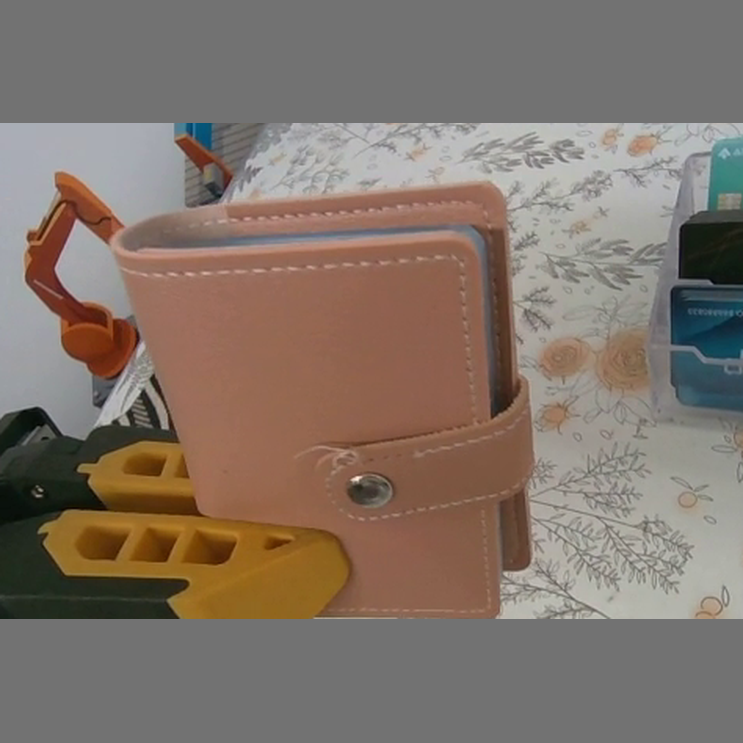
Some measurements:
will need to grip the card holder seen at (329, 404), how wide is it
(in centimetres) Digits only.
7.5
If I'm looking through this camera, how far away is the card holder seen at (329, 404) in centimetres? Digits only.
12.5
